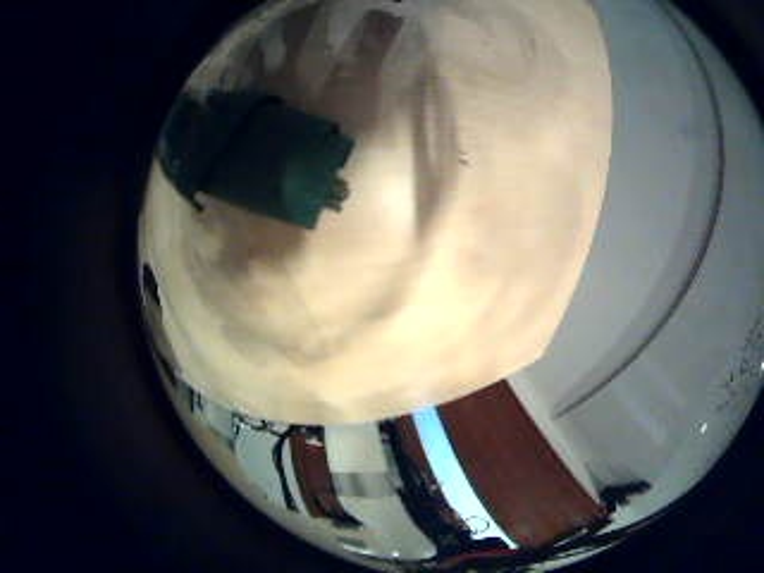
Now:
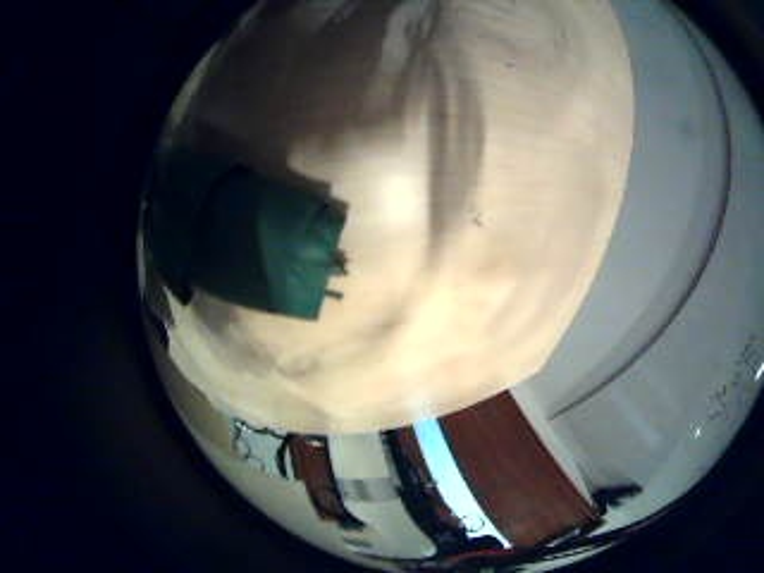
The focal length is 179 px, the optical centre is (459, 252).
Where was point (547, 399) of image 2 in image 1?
[550, 397]
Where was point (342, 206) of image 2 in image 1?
[348, 143]
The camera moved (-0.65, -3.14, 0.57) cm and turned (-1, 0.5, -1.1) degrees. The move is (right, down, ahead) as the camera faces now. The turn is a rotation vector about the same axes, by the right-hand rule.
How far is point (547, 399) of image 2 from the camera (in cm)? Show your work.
Match in image 1: (550, 397)
Lens distortion: too large to triangulate
Depth by eye ≈ 88.3 cm
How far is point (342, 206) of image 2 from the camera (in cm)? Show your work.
Match in image 1: (348, 143)
Lens distortion: too large to triangulate
Depth by eye ≈ 5.2 cm
